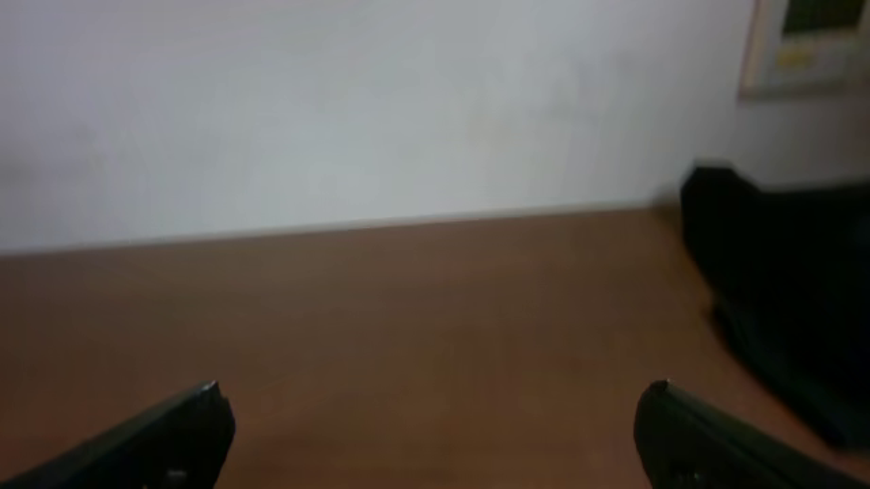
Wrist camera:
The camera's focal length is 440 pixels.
With respect to the gripper tips, the lateral displacement of the black garment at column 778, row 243 is 30.9 centimetres to the right.
The fingertips would come level with the black garment after a forward move of 28.7 centimetres.
